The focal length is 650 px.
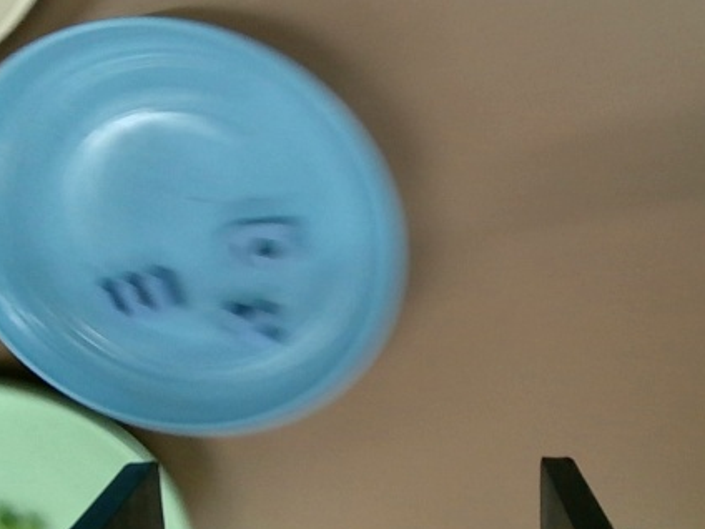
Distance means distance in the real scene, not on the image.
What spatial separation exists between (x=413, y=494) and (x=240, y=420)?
0.384ft

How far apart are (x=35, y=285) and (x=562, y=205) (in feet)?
0.83

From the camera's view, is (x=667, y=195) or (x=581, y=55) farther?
(x=667, y=195)

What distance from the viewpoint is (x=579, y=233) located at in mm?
299

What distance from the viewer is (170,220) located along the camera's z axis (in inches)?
12.11

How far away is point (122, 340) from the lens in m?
0.34

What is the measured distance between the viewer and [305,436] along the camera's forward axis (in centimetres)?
36.7

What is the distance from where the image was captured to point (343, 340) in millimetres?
315

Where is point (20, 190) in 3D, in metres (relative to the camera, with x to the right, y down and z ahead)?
(-0.150, -0.034, 0.298)

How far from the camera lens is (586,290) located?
31.3cm

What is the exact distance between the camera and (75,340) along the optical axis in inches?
13.03

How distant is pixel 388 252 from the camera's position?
0.29 metres

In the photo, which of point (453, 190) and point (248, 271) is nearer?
point (453, 190)

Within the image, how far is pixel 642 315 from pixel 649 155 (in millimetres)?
84

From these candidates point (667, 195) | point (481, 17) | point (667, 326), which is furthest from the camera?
point (667, 326)

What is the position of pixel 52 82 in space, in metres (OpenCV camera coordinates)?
(-0.124, -0.076, 0.270)

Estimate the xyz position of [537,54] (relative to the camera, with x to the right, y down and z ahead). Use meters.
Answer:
(0.079, -0.089, 0.265)

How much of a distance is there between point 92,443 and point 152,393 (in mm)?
54

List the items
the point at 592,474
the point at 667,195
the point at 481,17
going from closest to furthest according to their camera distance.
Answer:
the point at 481,17 → the point at 667,195 → the point at 592,474

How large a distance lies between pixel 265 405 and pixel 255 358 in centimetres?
2.4

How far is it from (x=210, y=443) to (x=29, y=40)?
0.743 feet

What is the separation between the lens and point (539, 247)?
304 millimetres
